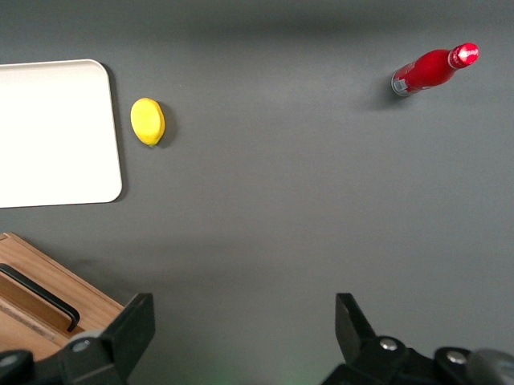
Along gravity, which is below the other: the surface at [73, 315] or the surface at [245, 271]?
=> surface at [245, 271]
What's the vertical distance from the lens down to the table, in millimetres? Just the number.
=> 604
